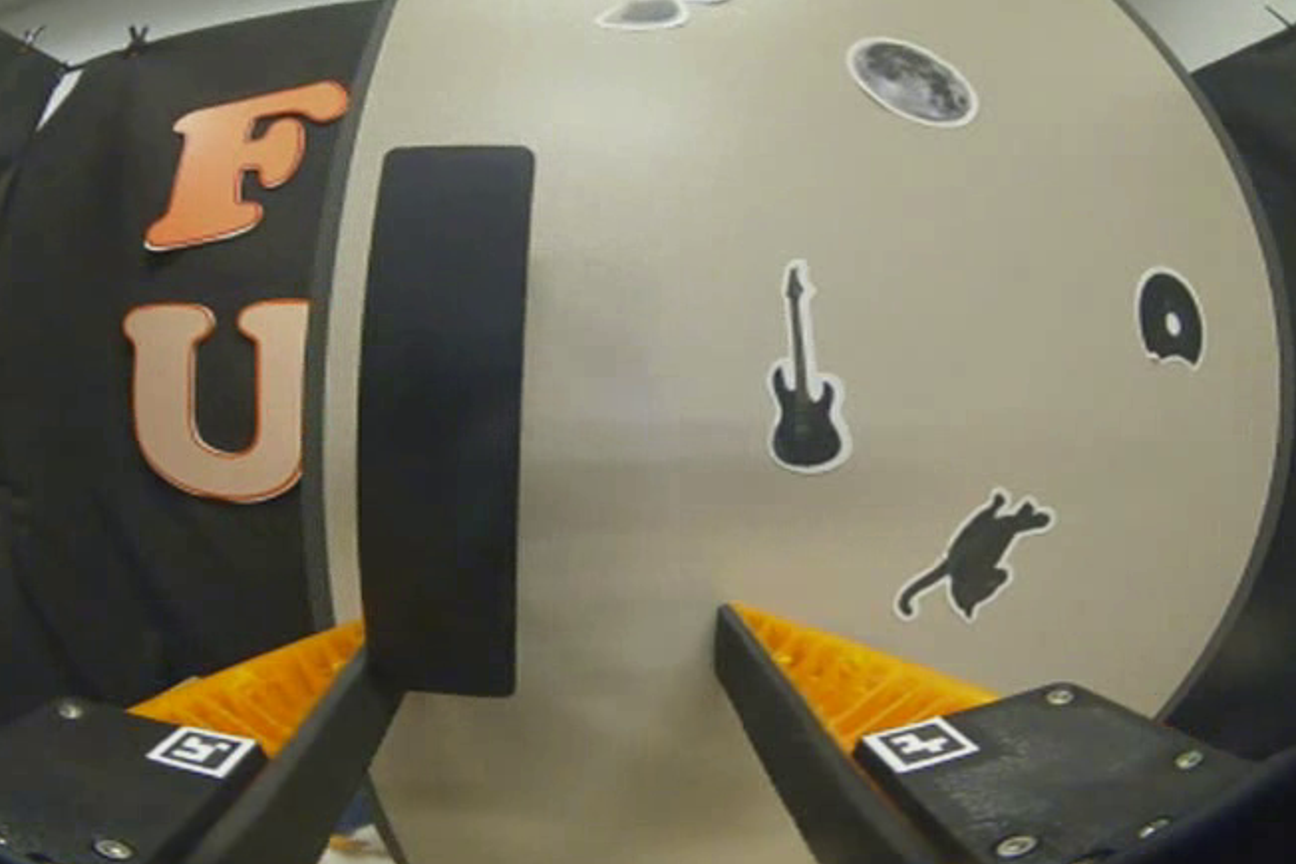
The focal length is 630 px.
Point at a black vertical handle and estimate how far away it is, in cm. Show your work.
Position in the image: (442, 338)
Endpoints: (357, 416), (520, 422)
Apparent size = √((520 − 357)² + (422 − 416)²) = 163 px
True size ≈ 3.1 cm
Distance = focal length × true size / apparent size = 630 × 3.1 / 163 = 12.0 cm
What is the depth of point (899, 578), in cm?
15.9
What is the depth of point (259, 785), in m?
0.064
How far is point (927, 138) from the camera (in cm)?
17.9
